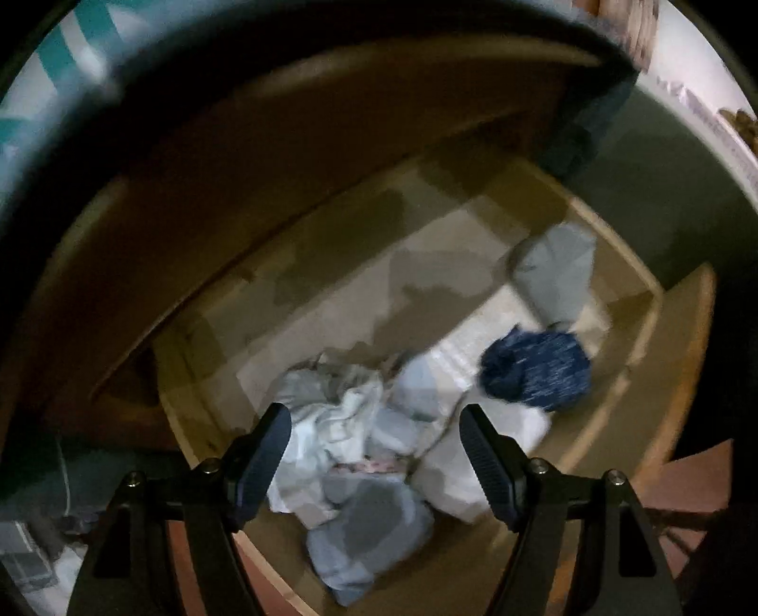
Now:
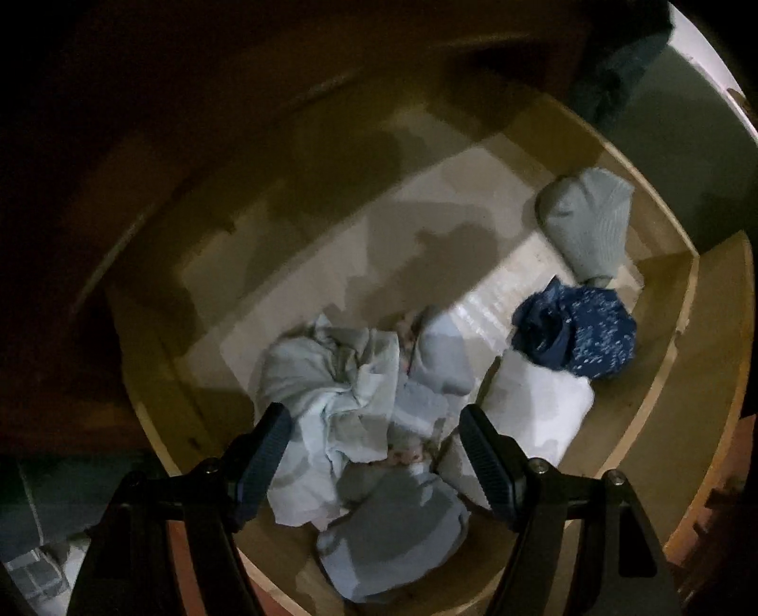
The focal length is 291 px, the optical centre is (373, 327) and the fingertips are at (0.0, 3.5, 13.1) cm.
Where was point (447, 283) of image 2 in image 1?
[425, 330]
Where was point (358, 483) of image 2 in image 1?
[341, 488]
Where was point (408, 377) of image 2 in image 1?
[387, 405]
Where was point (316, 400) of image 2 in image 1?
[312, 411]
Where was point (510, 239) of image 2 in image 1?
[482, 291]
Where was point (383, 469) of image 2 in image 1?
[362, 476]
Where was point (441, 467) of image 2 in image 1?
[412, 479]
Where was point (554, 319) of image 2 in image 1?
[509, 360]
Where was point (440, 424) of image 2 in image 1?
[412, 444]
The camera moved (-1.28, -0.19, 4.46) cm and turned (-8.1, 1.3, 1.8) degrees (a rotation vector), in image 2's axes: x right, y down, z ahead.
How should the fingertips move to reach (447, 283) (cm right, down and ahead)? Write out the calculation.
Match in image 1: (425, 330)
Lens distortion: too large to triangulate
Depth by eye: about 18.3 cm
Right of the camera: about 4.8 cm
Down from the camera: about -2.8 cm
From the fingertips = (right, down, depth) - fingertips = (4.8, -2.8, 18.3) - (0.0, 3.5, 13.1) = (4.8, -6.3, 5.2) cm
Between the fingers? no
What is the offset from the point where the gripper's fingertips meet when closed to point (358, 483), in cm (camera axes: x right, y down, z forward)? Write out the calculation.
Match in image 1: (341, 488)
Lens distortion: too large to triangulate
Depth by eye: about 13.8 cm
Right of the camera: about -0.8 cm
Down from the camera: about 8.2 cm
From the fingertips = (right, down, depth) - fingertips = (-0.8, 8.2, 13.8) - (0.0, 3.5, 13.1) = (-0.8, 4.7, 0.7) cm
Between the fingers? no
